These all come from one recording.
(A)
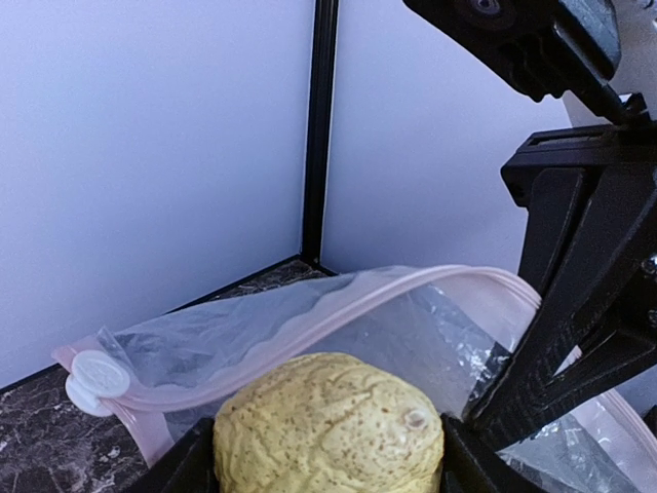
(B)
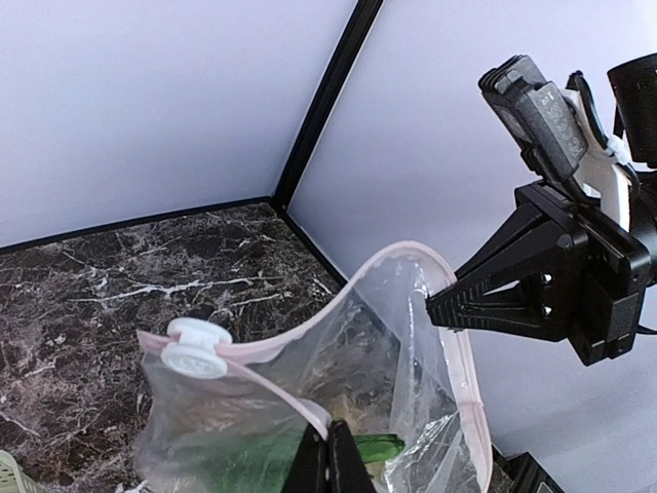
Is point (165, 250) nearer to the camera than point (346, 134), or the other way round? point (165, 250)
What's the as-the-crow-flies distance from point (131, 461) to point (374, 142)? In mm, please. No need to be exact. approximately 596 millimeters
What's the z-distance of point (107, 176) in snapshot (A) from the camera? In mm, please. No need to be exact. approximately 393 millimeters
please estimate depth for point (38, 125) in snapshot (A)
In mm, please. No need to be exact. approximately 301 millimeters
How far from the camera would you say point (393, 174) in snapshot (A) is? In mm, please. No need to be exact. approximately 578 millimeters
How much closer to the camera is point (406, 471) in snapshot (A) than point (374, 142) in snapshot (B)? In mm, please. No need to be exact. 537 millimeters
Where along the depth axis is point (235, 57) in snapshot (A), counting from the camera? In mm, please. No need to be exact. approximately 469 millimeters
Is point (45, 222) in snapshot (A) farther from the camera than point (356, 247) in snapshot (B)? nope
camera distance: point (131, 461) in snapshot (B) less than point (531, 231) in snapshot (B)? nope
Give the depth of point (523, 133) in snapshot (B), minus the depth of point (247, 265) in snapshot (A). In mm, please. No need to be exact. -515 millimeters
